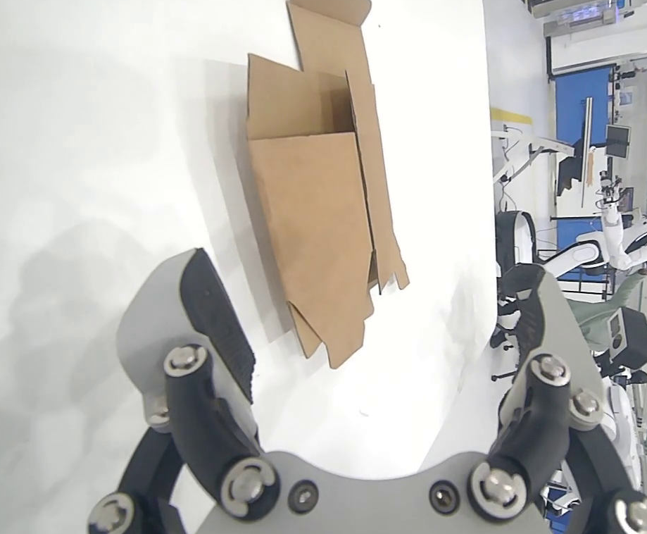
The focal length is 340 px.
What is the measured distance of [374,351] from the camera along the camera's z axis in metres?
0.30

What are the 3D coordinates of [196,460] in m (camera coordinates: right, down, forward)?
(-0.026, 0.039, 0.072)

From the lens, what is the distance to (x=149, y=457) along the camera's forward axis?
0.09 m

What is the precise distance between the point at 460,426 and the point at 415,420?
2.50m

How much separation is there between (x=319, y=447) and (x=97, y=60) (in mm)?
251

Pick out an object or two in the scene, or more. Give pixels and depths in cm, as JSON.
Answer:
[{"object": "desk monitor", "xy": [618, 139], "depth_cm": 305.4}]

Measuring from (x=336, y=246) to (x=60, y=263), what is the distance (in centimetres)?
12.6

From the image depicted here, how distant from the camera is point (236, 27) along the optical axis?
0.578ft

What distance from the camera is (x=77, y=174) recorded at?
13.3 centimetres

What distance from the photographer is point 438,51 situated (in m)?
0.36

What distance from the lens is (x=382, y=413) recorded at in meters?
0.31

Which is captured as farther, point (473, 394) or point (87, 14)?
point (473, 394)

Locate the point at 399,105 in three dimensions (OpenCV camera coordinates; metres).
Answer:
(0.071, -0.153, 0.306)

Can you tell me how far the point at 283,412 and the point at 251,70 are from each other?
192 mm

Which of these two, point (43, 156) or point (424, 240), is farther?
point (424, 240)

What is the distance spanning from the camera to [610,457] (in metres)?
0.07

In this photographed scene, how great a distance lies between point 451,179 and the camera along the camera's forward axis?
41.3 cm

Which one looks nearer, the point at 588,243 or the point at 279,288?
the point at 279,288
